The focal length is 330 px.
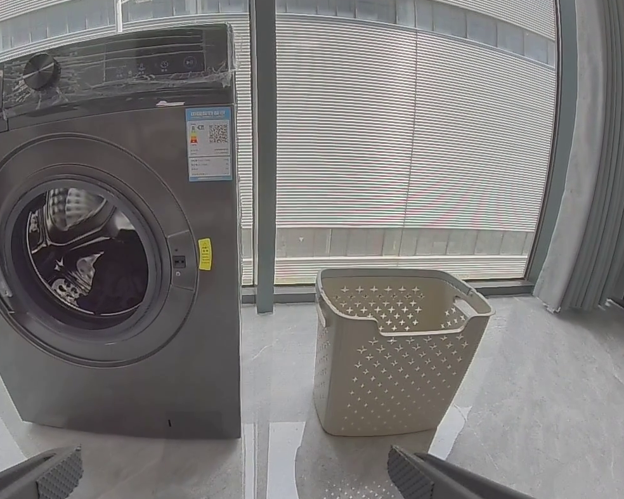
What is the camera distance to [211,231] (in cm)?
51.1

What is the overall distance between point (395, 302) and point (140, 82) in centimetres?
78.6

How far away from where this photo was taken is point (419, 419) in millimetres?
759

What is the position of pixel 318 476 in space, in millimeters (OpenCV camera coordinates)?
(36, 492, 633)

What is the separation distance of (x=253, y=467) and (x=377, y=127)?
121.8 cm

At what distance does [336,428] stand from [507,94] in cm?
151.8

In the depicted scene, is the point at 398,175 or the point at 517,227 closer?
the point at 398,175

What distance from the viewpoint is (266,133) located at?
1.08m

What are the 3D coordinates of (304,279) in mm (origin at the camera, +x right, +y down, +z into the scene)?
(-33, 132, 1454)

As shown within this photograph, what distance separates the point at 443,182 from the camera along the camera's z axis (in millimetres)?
1450

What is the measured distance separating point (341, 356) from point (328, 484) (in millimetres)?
287

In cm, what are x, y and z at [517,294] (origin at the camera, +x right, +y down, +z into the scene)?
(112.2, 21.5, 169.8)

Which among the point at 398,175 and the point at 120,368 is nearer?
the point at 120,368

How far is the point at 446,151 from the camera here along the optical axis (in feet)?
4.58

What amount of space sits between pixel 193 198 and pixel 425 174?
116.2 centimetres

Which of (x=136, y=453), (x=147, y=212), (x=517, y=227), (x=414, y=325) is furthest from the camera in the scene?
(x=517, y=227)

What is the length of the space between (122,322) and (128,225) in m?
0.19

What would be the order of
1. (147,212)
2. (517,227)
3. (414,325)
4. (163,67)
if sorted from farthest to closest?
(517,227), (414,325), (147,212), (163,67)

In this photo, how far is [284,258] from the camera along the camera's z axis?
4.576 ft

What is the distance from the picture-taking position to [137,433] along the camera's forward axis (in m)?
0.63

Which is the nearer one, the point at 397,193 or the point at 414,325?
the point at 414,325

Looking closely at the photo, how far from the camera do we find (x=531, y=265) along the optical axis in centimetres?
171.7

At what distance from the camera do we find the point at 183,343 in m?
0.57
